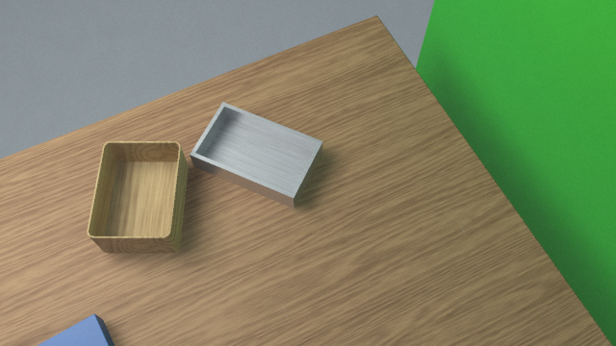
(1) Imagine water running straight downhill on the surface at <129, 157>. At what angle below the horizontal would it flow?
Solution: 89 deg.
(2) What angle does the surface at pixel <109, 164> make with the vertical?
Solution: 0 deg.
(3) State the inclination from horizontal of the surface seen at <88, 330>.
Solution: 0 deg.
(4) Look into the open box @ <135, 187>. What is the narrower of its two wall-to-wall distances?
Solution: 7.9 centimetres.
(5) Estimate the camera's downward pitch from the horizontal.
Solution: 63 deg.
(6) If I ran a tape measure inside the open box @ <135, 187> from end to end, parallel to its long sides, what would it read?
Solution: 10.6 centimetres.
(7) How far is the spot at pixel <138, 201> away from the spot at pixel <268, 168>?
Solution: 14.7 centimetres.
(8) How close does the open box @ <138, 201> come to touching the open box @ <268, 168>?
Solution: 0.6 centimetres.
